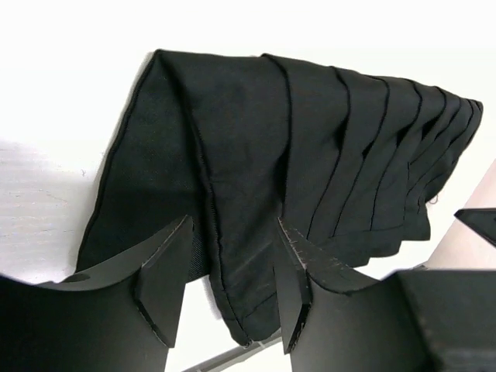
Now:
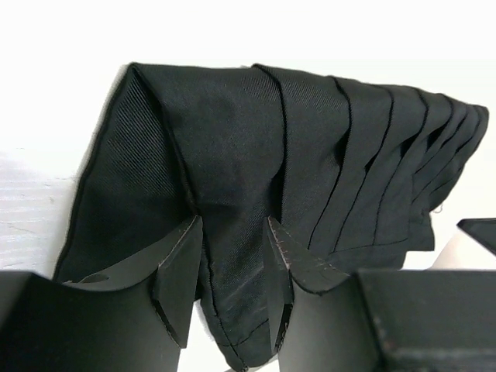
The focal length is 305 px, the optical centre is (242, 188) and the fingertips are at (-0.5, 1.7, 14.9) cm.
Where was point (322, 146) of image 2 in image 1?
[322, 131]
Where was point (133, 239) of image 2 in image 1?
[152, 212]
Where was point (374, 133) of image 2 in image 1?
[371, 121]
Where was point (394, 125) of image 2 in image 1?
[389, 115]
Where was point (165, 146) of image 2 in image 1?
[184, 125]
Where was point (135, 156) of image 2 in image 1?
[157, 134]
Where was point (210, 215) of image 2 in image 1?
[221, 191]
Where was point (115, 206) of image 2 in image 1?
[138, 180]
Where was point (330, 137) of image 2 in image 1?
[330, 122]
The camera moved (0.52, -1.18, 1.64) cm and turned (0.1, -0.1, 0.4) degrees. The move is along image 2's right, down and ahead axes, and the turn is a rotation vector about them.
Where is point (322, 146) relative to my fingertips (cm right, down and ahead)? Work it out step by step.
Match in image 1: (322, 131)
Lens distortion: small
With the camera's turn undone = (322, 131) rotated by (-0.1, 0.1, -0.4) degrees = (322, 131)
Parallax in y = 131 - 146 = -15 px
Pixels from centre = 131 - 188 = -57 px
Depth = (focal length · move down - pixels from centre · move ahead) / parallax = (305 · (-1.18) - (-57) · 1.64) / (-15) = (-359.9 - (-93.48)) / (-15) = -266.42 / (-15) = 17.8 cm
Right of the camera = (x - centre x) · depth / focal length = (322 - 242) · 17.8 / 305 = 4.7 cm
Down from the camera = (y - centre y) · depth / focal length = (146 - 188) · 17.8 / 305 = -2.5 cm
From the fingertips = (right, down, depth) - fingertips = (4.7, -2.5, 17.8) - (-0.5, 1.7, 14.9) = (5.2, -4.2, 2.9) cm
Would closing now pinch that exact spot? no
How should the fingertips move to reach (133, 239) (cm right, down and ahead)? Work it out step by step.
Match in image 1: (152, 212)
Lens distortion: small
With the camera's turn undone = (152, 212) rotated by (-0.1, 0.1, -0.4) degrees = (153, 213)
Parallax in y = 213 - 239 = -26 px
Pixels from centre = 213 - 188 = 25 px
Depth = (focal length · move down - pixels from centre · move ahead) / parallax = (305 · (-1.18) - 25 · 1.64) / (-26) = (-359.9 - 41) / (-26) = -400.9 / (-26) = 15.4 cm
Right of the camera = (x - centre x) · depth / focal length = (133 - 242) · 15.4 / 305 = -5.5 cm
Down from the camera = (y - centre y) · depth / focal length = (239 - 188) · 15.4 / 305 = 2.6 cm
From the fingertips = (right, down, depth) - fingertips = (-5.5, 2.6, 15.4) - (-0.5, 1.7, 14.9) = (-5.0, 0.9, 0.5) cm
Would closing now pinch that exact spot? maybe
